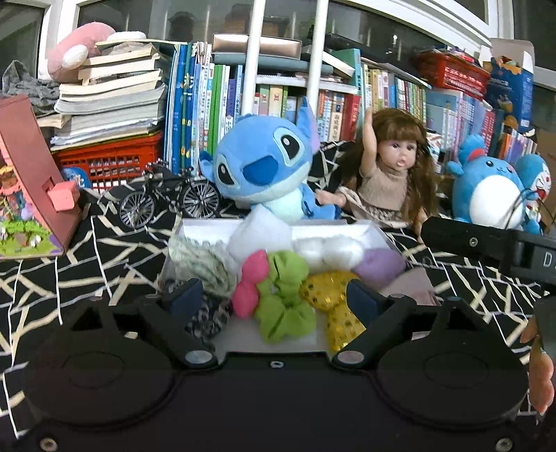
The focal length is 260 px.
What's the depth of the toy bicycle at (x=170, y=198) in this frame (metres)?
0.413 m
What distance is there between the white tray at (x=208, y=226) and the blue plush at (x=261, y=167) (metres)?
0.115 m
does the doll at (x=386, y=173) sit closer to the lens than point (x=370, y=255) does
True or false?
false
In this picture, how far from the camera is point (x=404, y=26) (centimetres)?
57.1 cm
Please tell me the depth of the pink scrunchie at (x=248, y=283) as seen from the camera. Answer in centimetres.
24.5 cm
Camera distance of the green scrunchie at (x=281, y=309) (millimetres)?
237 mm
